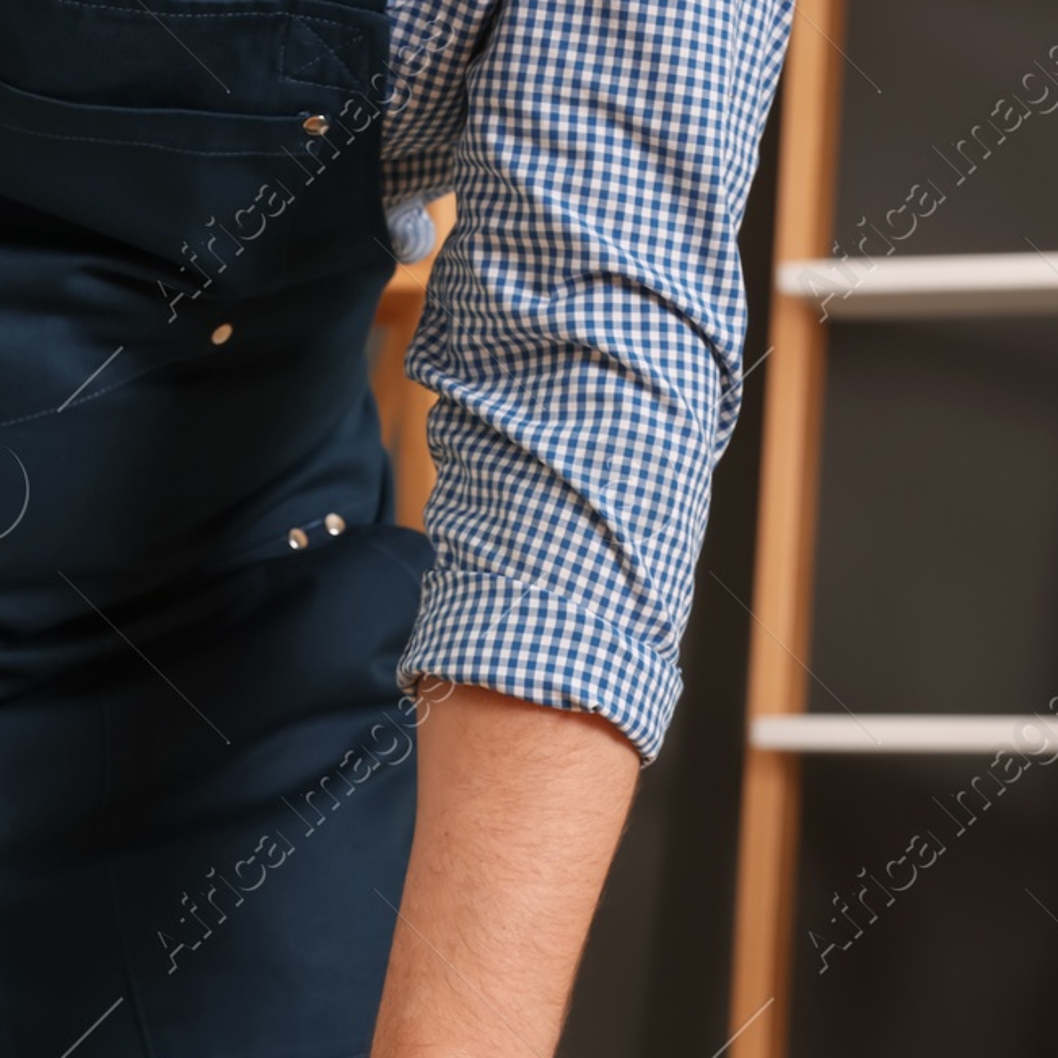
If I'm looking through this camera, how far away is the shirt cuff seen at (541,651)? It's about 54.2 in away.
